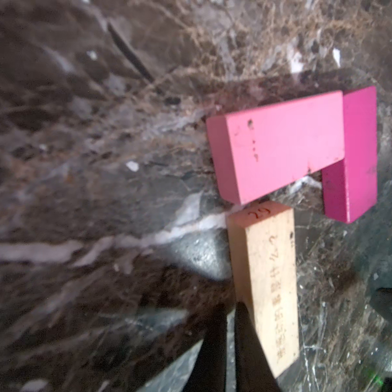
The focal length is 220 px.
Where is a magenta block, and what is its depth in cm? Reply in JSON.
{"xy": [358, 152], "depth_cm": 10.9}
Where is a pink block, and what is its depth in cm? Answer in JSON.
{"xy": [283, 145], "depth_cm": 8.1}
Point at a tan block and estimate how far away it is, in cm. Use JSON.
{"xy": [271, 278], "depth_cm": 9.0}
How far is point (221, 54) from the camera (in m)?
0.08
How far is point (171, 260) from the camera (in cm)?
8.1
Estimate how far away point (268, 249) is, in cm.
8.7
